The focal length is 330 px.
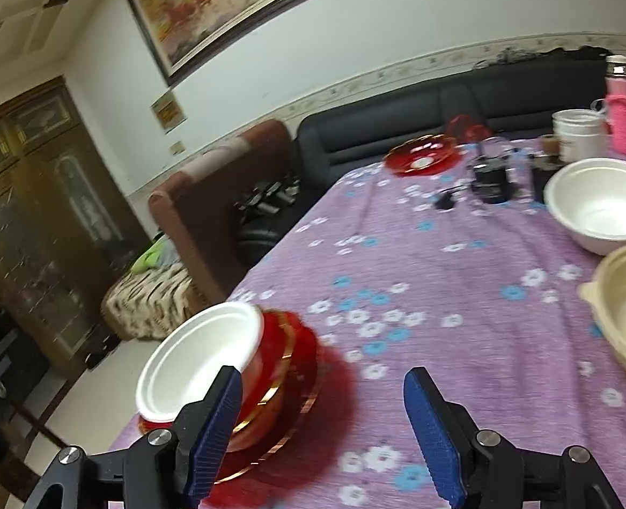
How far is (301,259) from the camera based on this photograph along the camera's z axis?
51.3cm

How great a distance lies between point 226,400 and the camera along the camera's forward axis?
97 millimetres

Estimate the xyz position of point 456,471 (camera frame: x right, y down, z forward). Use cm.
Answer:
(3.4, 5.1, 6.0)

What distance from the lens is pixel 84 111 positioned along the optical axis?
2611 mm

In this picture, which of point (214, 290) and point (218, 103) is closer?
point (214, 290)

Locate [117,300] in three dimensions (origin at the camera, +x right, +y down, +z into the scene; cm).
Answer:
(-145.2, 30.6, 212.3)

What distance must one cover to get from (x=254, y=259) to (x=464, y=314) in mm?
1314

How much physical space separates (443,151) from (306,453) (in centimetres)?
64.0

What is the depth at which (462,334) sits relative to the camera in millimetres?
272

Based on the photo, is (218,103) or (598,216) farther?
(218,103)

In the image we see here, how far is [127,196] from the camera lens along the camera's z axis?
304.6cm

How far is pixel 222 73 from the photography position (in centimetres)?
192.0

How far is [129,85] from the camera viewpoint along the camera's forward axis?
7.360 feet

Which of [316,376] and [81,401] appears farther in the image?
[81,401]

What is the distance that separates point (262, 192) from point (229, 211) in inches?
7.17

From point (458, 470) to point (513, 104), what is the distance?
5.105 feet

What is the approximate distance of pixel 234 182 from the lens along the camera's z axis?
1.555 m

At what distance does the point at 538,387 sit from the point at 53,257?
334.4cm

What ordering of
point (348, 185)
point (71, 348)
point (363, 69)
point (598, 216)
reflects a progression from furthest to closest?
point (71, 348) > point (363, 69) > point (348, 185) > point (598, 216)

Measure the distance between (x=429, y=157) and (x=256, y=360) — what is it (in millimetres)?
615

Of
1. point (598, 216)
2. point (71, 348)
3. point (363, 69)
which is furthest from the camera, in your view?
point (71, 348)

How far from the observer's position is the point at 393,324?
1.056 ft

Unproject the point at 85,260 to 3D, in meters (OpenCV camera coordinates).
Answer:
(-2.183, 0.003, 2.621)
